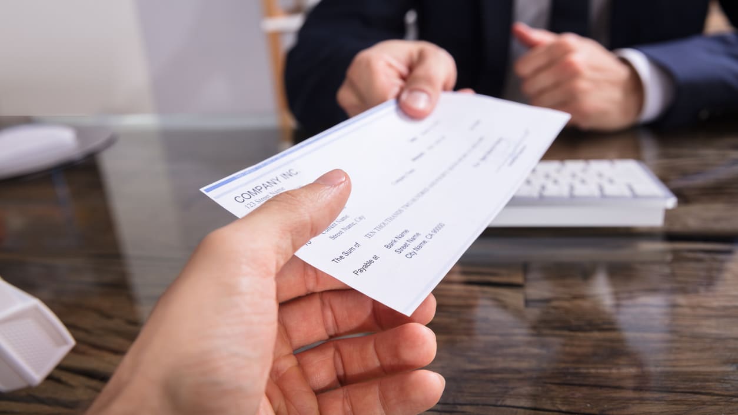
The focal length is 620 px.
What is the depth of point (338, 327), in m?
0.311
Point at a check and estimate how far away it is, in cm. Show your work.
Location: (404, 187)
Endpoints: (233, 213), (564, 125)
Apparent size = sqrt((564 - 233)**2 + (213 - 125)**2) = 342 px
Physical size ~ 17.1 cm
Distance from the camera = focal length * physical size / apparent size = 620 * 17.1 / 342 = 31.0 cm
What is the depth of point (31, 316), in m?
0.289
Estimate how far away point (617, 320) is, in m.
0.307
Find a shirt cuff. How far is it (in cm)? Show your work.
Location: (650, 84)
Endpoints: (635, 49), (662, 113)
Apparent size = sqrt((662 - 635)**2 + (113 - 49)**2) = 69 px
Physical size ~ 6.5 cm
Distance from the camera = focal length * physical size / apparent size = 620 * 6.5 / 69 = 58.4 cm
